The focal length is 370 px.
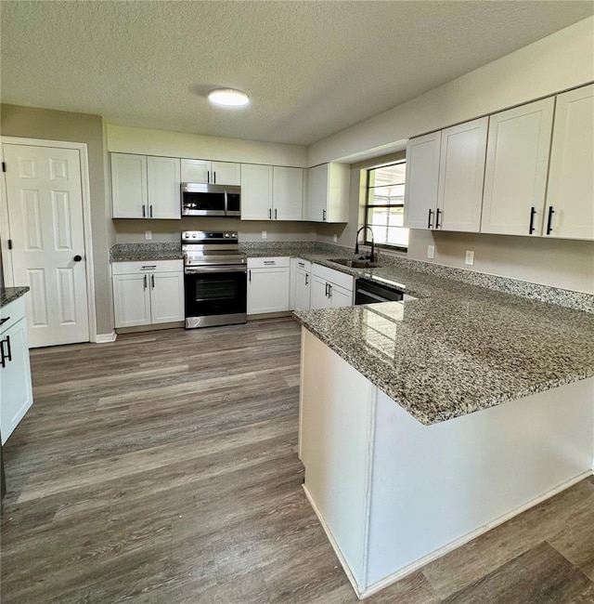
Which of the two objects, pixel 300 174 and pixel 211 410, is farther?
pixel 300 174

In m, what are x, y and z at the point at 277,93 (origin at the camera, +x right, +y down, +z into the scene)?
(-0.16, -1.70, 2.98)

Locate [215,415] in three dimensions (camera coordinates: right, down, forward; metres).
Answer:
(-0.58, 0.81, 2.61)

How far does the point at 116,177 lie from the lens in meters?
4.21

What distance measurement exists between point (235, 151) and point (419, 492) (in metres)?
4.43

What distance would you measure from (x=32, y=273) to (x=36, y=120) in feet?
4.87

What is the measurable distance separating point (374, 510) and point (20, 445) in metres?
2.16

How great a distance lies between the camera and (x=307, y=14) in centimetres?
184

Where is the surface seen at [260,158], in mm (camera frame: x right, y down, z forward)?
(-487, -1905, 4867)

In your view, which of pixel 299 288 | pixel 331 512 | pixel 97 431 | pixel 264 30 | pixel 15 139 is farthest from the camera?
pixel 299 288

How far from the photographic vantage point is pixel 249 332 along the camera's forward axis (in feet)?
14.8

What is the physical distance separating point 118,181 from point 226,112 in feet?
5.24

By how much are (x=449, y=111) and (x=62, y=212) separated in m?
3.70

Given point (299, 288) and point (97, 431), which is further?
point (299, 288)

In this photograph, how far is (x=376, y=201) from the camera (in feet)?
14.7

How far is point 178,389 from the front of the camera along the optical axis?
2.99 metres

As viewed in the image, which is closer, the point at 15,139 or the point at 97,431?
the point at 97,431

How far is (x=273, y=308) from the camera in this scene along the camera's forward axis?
5004mm

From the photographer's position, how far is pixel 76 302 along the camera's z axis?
155 inches

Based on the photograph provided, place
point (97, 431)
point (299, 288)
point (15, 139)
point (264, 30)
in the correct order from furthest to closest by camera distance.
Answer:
point (299, 288)
point (15, 139)
point (97, 431)
point (264, 30)

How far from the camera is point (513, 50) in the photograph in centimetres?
216

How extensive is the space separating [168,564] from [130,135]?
423cm

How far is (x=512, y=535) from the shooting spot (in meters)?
1.66
